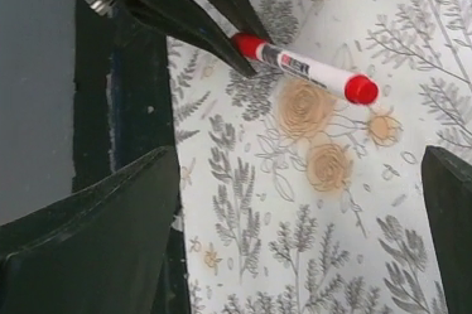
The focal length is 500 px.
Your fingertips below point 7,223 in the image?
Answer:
No.
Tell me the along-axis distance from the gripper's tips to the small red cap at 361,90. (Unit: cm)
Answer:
That'd be 2.9 cm.
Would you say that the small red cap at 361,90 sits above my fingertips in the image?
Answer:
Yes.
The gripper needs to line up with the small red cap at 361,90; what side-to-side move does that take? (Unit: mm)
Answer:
That's 21 mm to the right.
